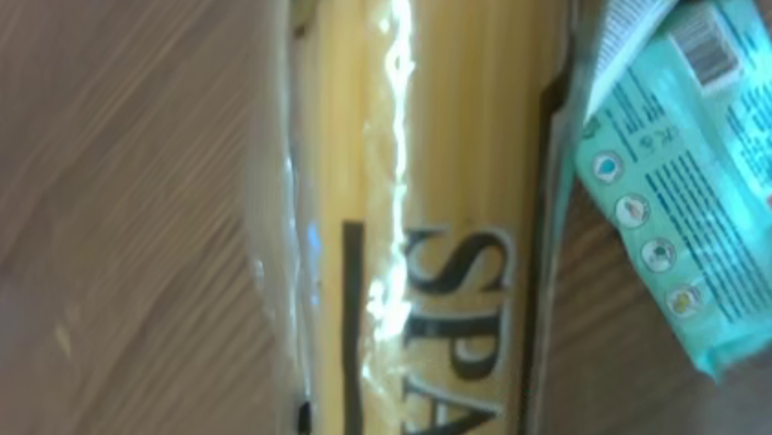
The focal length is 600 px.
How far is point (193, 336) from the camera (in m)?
0.330
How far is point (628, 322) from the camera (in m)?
0.244
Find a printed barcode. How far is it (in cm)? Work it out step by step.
Pixel: (701, 37)
Opposite edges: (688, 17), (725, 79)
Size in the image = sqrt((725 - 688)^2 + (79 - 17)^2) = 72 px
Actual size: about 2.6 cm
Depth = focal length * actual size / size in the image = 600 * 2.6 / 72 = 21.7 cm
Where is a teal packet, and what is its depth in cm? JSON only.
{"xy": [761, 243], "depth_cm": 20.7}
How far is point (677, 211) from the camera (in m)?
0.219
